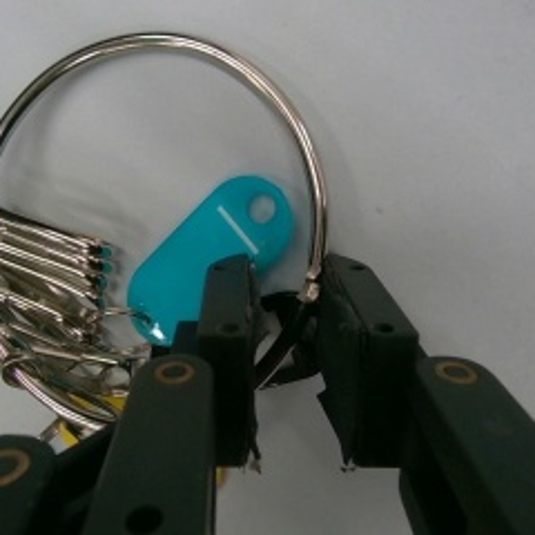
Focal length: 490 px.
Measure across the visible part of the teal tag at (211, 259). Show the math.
True span ~ 4.9 cm
Edges: (139, 331), (280, 191)
Span in the image = sqrt((280 - 139)**2 + (331 - 191)**2) = 199 px
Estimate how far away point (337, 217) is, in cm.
10.9
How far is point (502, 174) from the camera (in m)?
0.099
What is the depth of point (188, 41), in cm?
10.8
